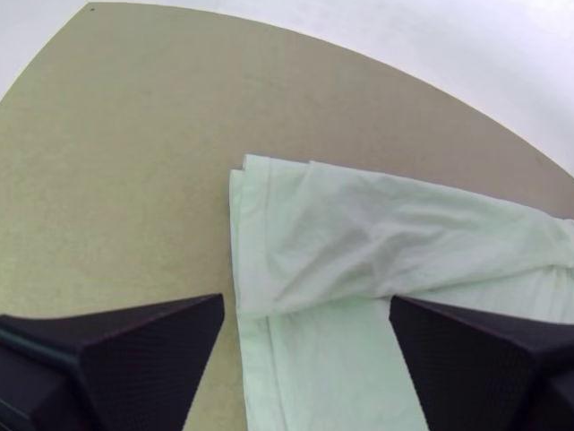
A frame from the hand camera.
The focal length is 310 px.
<question>how much deeper in the frame is the spot at <244, 275> than the spot at <444, 426>
a) 22cm b) 15cm</question>
<answer>b) 15cm</answer>
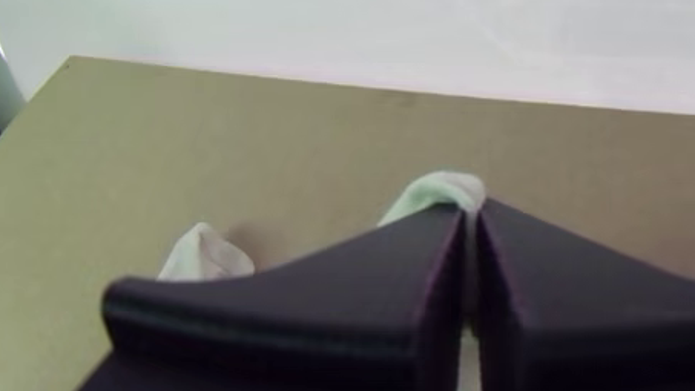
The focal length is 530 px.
<question>how much deeper in the frame is the spot at <115, 114> than the spot at <301, 221>
a) 38cm b) 4cm c) 9cm d) 18cm</question>
<answer>d) 18cm</answer>
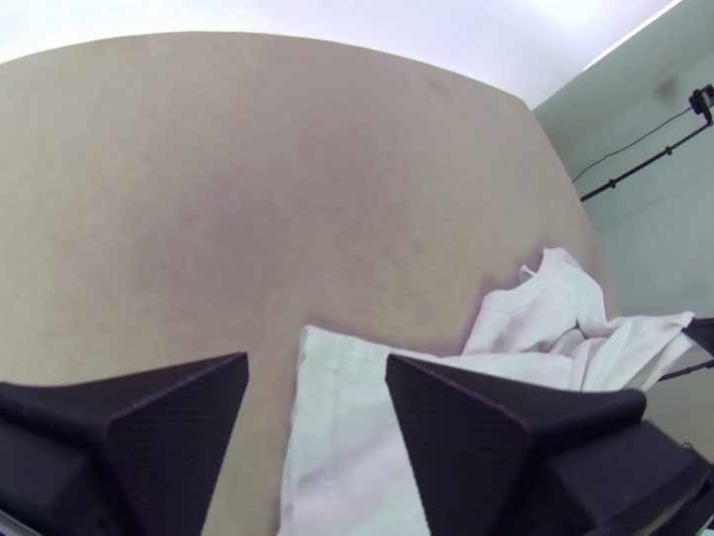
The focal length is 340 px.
<question>how much deeper in the frame is the t-shirt near <350, 428> than the spot at <119, 337>
a) 4cm b) 11cm c) 6cm</question>
<answer>a) 4cm</answer>
